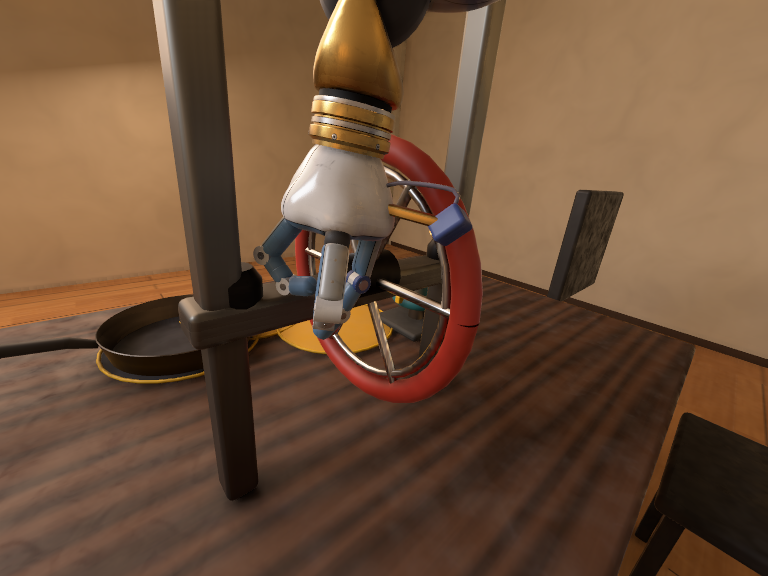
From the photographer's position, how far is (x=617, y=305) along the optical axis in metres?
2.845

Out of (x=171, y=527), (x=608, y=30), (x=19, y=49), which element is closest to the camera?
(x=171, y=527)

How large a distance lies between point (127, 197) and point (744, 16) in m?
4.572

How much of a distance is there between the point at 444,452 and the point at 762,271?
3067 millimetres

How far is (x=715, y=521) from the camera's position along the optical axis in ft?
2.131

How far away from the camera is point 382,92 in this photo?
205 mm

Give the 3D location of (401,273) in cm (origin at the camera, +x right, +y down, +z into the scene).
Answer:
(2.3, -1.9, 41.7)

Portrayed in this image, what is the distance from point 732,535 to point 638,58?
3151 millimetres

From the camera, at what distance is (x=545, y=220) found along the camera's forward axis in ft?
10.367

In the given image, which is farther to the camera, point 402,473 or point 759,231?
point 759,231

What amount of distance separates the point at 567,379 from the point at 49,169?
3.406 m

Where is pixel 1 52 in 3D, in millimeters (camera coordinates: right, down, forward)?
(-2411, -1484, 2024)

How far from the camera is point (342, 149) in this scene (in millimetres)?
216

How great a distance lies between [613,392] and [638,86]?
9.823 ft

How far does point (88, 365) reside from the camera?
1.809 ft

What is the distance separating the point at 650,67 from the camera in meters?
2.413

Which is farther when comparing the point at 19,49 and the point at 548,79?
the point at 548,79

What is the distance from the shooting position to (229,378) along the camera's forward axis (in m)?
0.302

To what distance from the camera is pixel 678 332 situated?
2566 millimetres

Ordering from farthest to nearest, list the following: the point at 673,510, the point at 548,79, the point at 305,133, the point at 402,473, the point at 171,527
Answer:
the point at 305,133
the point at 548,79
the point at 673,510
the point at 402,473
the point at 171,527

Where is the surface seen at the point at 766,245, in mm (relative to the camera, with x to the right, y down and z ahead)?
(2567, -285, 2156)

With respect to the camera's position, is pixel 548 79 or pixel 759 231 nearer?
pixel 759 231

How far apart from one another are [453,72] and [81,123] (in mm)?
3455
